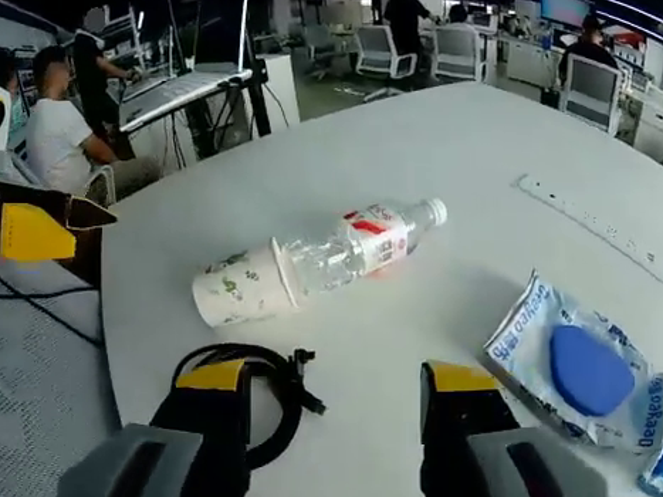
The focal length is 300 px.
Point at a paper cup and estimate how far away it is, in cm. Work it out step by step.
Position in the image: (242, 288)
Endpoints: (235, 255), (250, 320)
Apparent size = √((250 − 235)² + (320 − 255)²) = 67 px
Physical size ≈ 5.6 cm
Depth = focal length × physical size / apparent size = 300 × 5.6 / 67 = 25.1 cm
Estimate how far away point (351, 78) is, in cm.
402.3
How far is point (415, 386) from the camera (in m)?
0.20
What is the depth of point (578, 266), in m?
0.26
